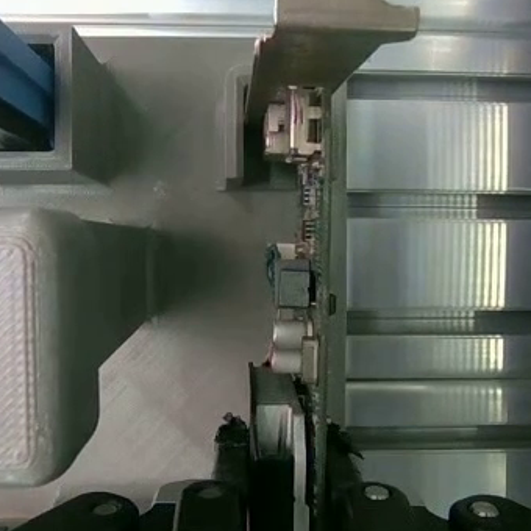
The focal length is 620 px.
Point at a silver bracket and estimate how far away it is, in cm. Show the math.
Location: (334, 19)
Endpoints: (276, 26), (410, 37)
Span in the image = √((410 − 276)² + (37 − 26)²) = 134 px
Real span ≈ 1.9 cm
Distance = focal length × real span ÷ span in the image = 620 × 1.9 ÷ 134 = 8.8 cm
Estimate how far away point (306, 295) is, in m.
0.130
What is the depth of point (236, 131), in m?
0.161
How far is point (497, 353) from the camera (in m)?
0.210
